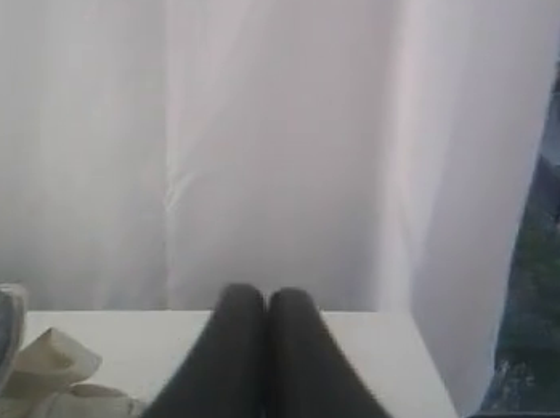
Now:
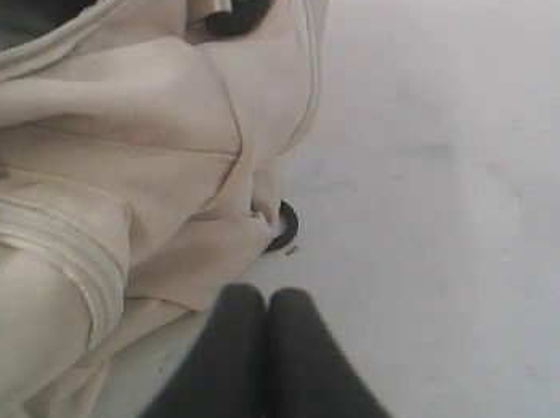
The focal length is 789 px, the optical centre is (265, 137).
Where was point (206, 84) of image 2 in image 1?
out of view
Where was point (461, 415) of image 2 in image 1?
out of view
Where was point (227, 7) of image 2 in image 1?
out of view
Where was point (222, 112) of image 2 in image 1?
out of view
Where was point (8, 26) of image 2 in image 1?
out of view
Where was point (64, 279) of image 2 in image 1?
out of view
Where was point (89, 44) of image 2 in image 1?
out of view
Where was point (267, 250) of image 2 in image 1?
out of view
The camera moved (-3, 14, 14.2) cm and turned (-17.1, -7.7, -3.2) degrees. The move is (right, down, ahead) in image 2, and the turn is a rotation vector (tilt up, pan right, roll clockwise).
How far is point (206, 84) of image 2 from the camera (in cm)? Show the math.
Match in image 1: out of view, so can't triangulate
Estimated depth ≈ 23.5 cm
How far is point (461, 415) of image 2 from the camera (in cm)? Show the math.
Match in image 1: out of view, so can't triangulate
Estimated depth ≈ 28.9 cm
